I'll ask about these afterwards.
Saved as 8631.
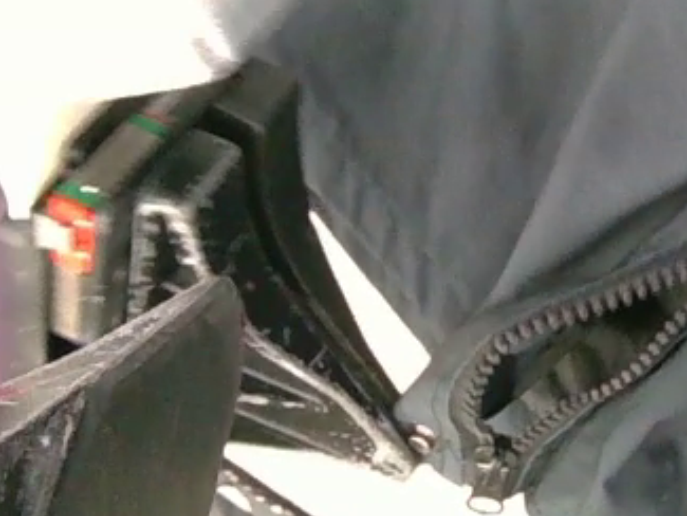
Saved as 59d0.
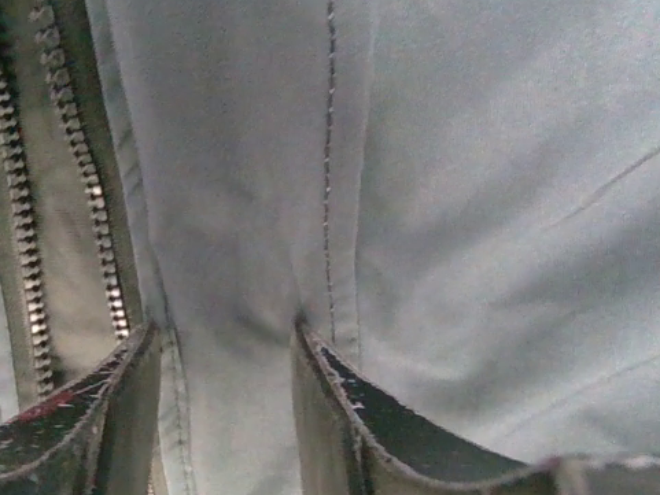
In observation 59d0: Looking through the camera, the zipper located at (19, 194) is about 11.2cm away.
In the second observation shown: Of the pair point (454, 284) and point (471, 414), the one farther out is point (471, 414).
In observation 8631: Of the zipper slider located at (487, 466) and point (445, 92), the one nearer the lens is the zipper slider located at (487, 466).
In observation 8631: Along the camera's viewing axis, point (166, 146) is 20.3cm out.
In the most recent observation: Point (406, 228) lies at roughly 12.5cm from the camera.
